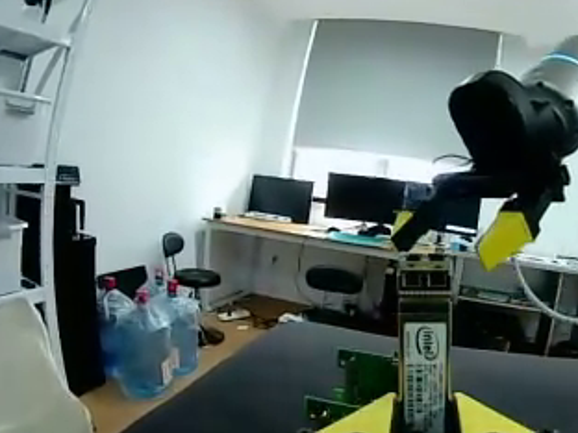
Range to the spot at pixel (428,367)?
The camera is 0.1 m from the spot at pixel (428,367).
Estimate the camera's range to the spot at pixel (284,295).
3.4 m, roughly.
What distance separates the spot at pixel (115,245) from the camera?
About 2.2 m.
Which one is closer up, the spot at pixel (260,245) or the spot at pixel (408,306)?
The spot at pixel (408,306) is nearer the lens.
which is nearer, the spot at pixel (502,232) or the spot at pixel (141,276)
The spot at pixel (502,232) is closest.
How far from the spot at pixel (284,295) is the spot at pixel (408,306)?
That's roughly 3.4 m.
Could you work out the distance between the spot at pixel (502,232) and the spot at pixel (260,245)?
Approximately 3.4 m.
